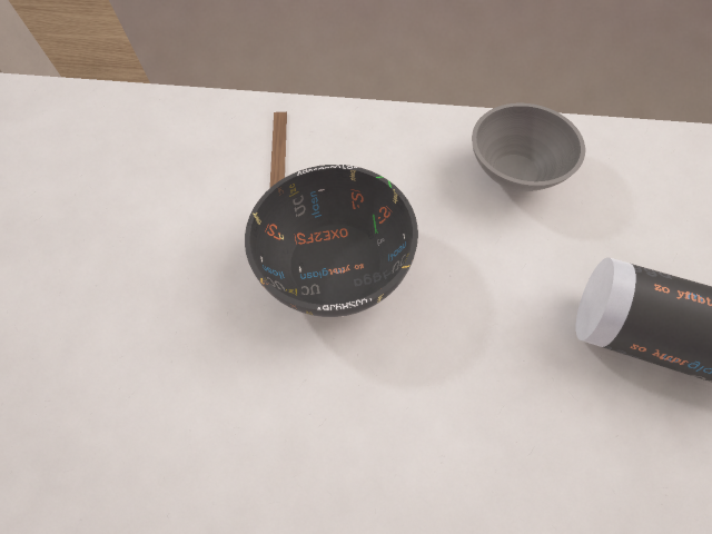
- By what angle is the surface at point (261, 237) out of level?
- 70°
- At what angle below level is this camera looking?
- 61°
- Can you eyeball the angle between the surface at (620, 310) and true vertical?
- 53°
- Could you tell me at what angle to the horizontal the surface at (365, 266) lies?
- 0°
